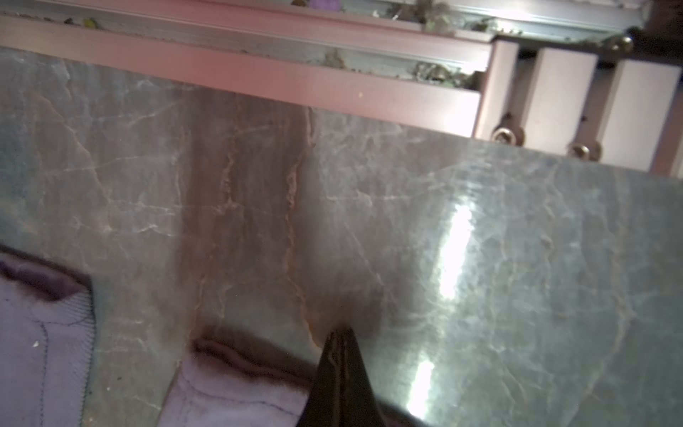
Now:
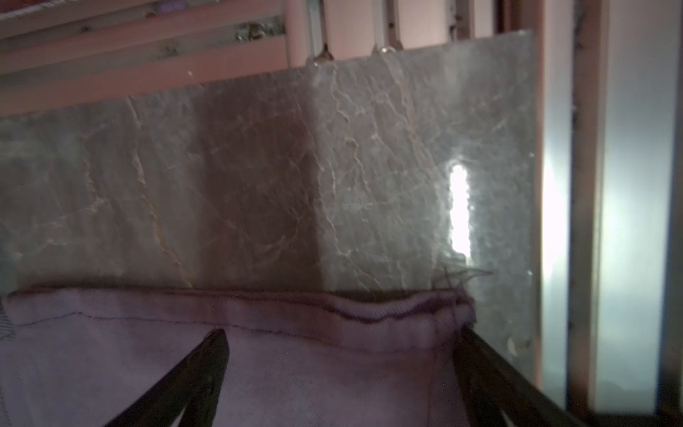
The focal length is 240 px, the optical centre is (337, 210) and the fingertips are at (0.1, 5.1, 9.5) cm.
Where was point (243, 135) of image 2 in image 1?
[428, 194]
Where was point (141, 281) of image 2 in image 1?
[250, 304]
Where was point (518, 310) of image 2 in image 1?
out of view
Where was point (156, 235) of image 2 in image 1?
[286, 262]
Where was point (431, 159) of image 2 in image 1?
[627, 287]
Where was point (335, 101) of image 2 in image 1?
[545, 196]
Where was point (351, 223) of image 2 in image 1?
[516, 322]
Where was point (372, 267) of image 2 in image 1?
[521, 371]
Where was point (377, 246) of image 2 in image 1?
[535, 353]
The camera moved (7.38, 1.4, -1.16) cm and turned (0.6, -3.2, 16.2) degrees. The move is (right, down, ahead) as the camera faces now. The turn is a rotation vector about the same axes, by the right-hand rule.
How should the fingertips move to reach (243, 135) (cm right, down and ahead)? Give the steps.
Same point in image 1: (428, 194)
Lens distortion: small
Corrected for the turn = (428, 194) rotated by (-0.6, 3.2, -16.2) degrees = (435, 169)
Parallax in x = 435 - 243 = 192 px
Pixels from centre = 435 - 337 = 98 px
Depth = (focal length × move right - pixels from centre × move ahead) / parallax = (240 × 7.38 - 98 × (-1.16)) / 192 = (1771.2 - (-113.68)) / 192 = 1884.88 / 192 = 9.8 cm
Right of the camera ≈ -3.8 cm
Down from the camera ≈ -2.8 cm
Offset = (right, down, depth) - fingertips = (-3.8, -2.8, 9.8) - (0.1, 5.1, 9.5) = (-3.9, -7.9, 0.3) cm
Between the fingers? no
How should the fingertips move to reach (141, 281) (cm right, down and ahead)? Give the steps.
Same point in image 1: (250, 304)
Lens distortion: small
Corrected for the turn = (250, 304) rotated by (-0.6, 3.2, -16.2) degrees = (294, 324)
Parallax in x = 294 - 141 = 153 px
Pixels from centre = 294 - 337 = -43 px
Depth = (focal length × move right - pixels from centre × move ahead) / parallax = (240 × 7.38 - (-43) × (-1.16)) / 153 = (1771.2 - 49.88) / 153 = 1721.32 / 153 = 11.3 cm
Right of the camera ≈ -9.3 cm
Down from the camera ≈ 3.1 cm
Offset = (right, down, depth) - fingertips = (-9.3, 3.1, 11.3) - (0.1, 5.1, 9.5) = (-9.4, -2.0, 1.8) cm
Between the fingers? no
